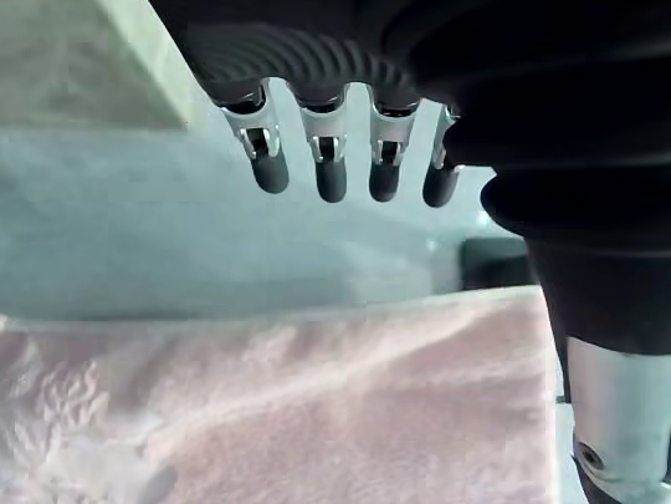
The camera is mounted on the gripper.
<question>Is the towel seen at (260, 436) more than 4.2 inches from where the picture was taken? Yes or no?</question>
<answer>yes</answer>
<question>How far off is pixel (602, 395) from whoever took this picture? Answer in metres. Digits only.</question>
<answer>0.067</answer>
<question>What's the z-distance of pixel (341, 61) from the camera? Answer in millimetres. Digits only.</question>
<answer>78</answer>
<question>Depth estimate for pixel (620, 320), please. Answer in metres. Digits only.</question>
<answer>0.056</answer>
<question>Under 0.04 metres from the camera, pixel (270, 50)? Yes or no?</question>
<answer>no</answer>
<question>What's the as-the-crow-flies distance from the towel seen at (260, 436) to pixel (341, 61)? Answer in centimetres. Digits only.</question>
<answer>19.3</answer>
